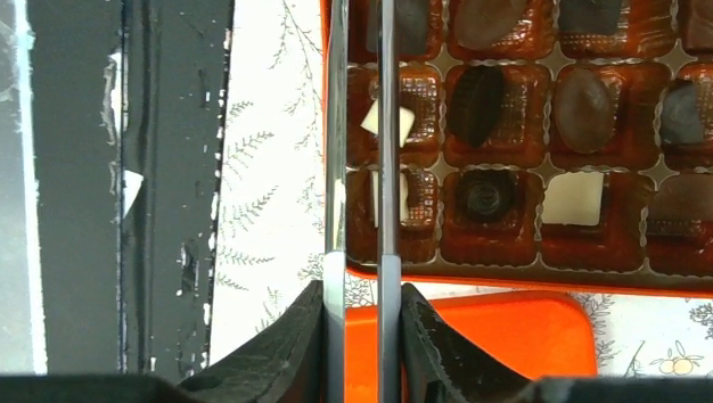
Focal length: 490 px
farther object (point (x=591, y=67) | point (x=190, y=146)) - point (x=190, y=146)
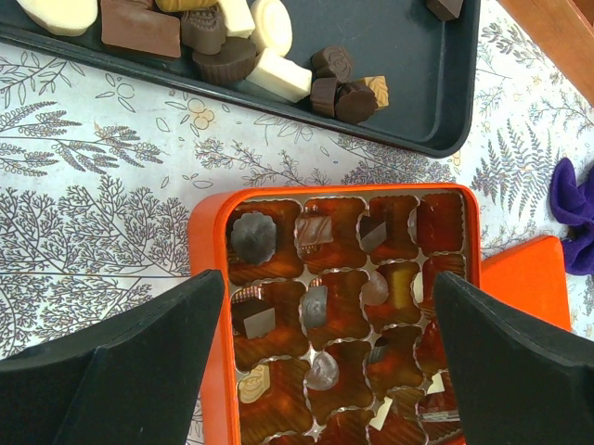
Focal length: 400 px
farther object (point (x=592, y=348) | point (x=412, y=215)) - point (x=412, y=215)
